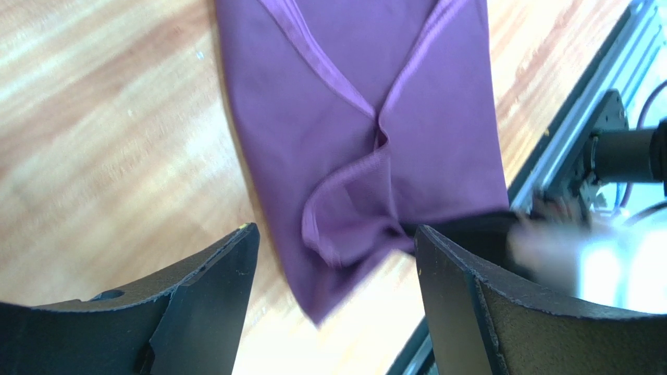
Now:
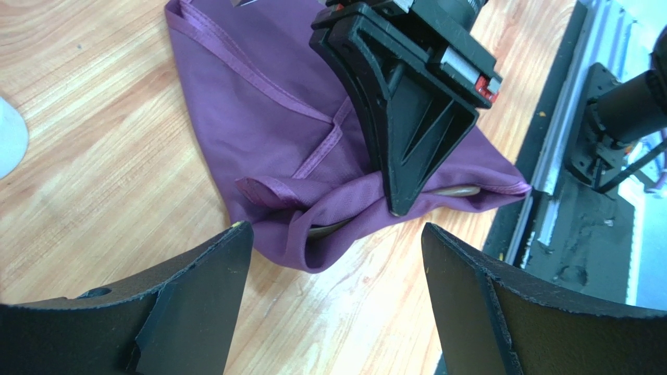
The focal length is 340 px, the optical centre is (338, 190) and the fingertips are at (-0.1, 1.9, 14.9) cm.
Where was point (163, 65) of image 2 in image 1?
[173, 17]
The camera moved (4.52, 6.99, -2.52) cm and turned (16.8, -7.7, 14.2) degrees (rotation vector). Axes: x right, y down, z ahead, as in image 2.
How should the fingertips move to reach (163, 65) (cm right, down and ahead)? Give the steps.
In image 1: (173, 17)
Lens distortion: small
With the camera's turn undone = (173, 17) rotated by (-16.8, 7.7, -14.2) degrees = (216, 167)
Disparity in y = 167 - 65 = 102 px
Pixels from centre = 167 - 190 = -23 px
Depth = (focal length * move down - pixels from centre * move ahead) / disparity = (340 * 6.99 - (-23) * (-2.52)) / 102 = (2376.6 - 57.96) / 102 = 2318.64 / 102 = 22.7 cm
Right of the camera = (x - centre x) * depth / focal length = (163 - 338) * 22.7 / 340 = -11.7 cm
Down from the camera = (y - centre y) * depth / focal length = (65 - 190) * 22.7 / 340 = -8.3 cm
From the fingertips = (right, down, depth) - fingertips = (-11.7, -8.3, 22.7) - (-0.1, 1.9, 14.9) = (-11.6, -10.2, 7.8) cm
If I closed now, would that point be between the fingertips? no
